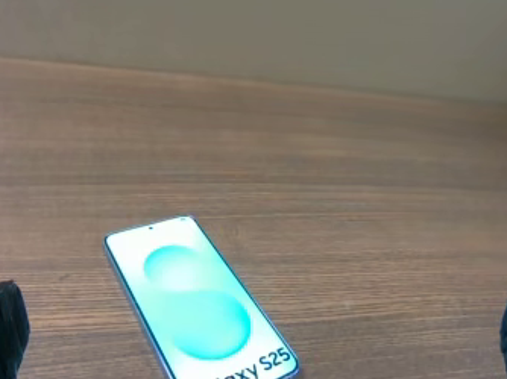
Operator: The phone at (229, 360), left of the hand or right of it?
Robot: left
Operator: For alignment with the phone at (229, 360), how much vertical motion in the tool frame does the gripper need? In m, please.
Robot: 0.164 down
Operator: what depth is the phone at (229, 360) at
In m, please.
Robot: 0.277
